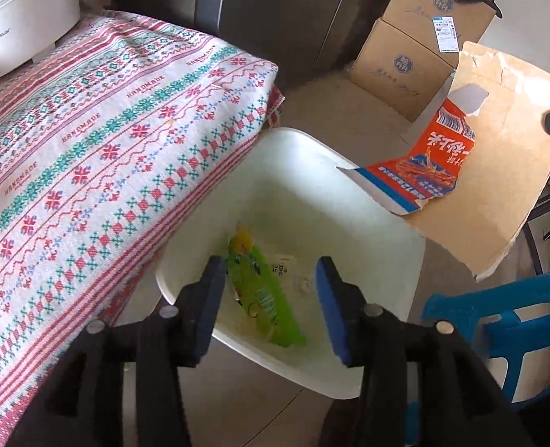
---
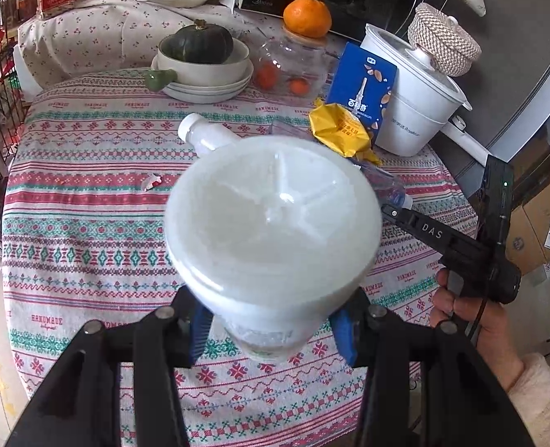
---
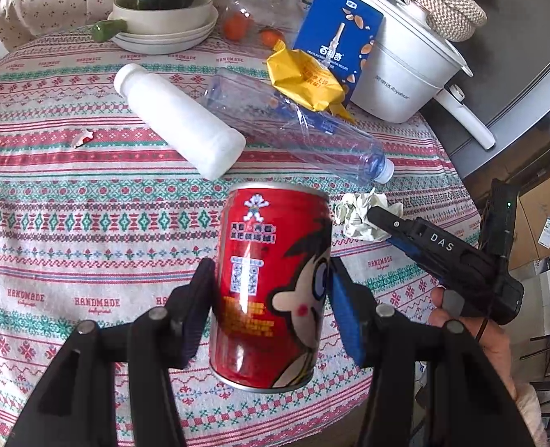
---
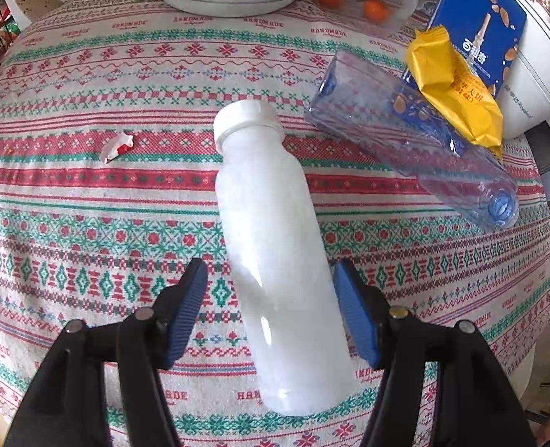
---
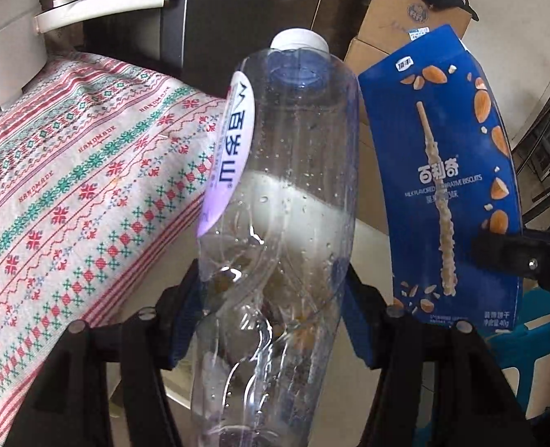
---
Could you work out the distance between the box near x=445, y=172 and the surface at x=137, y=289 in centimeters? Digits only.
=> 21.2
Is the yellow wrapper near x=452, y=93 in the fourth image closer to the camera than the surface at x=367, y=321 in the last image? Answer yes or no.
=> no
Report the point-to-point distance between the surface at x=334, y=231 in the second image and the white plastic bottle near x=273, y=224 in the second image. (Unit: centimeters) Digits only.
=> 1.9
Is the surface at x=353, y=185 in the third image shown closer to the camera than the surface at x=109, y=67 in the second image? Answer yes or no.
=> yes
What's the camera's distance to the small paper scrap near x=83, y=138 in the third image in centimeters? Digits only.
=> 19.2
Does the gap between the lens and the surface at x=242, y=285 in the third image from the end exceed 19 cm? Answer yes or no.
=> no
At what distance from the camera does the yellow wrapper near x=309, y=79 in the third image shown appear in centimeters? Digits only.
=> 23.5
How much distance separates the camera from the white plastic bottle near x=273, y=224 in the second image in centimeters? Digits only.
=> 7.8
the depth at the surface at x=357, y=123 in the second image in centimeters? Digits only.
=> 29.7
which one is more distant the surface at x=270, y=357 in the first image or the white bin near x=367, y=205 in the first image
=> white bin near x=367, y=205 in the first image
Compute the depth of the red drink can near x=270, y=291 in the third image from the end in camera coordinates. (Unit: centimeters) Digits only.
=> 8.9
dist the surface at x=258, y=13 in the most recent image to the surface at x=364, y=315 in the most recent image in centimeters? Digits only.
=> 51.2
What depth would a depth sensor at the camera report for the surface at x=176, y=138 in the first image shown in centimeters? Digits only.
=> 16.1
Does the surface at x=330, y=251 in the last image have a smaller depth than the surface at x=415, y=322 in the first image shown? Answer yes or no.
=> yes
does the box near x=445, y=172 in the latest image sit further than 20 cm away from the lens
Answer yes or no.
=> no
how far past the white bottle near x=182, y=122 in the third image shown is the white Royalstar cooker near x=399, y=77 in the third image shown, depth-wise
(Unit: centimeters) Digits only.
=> 8.0
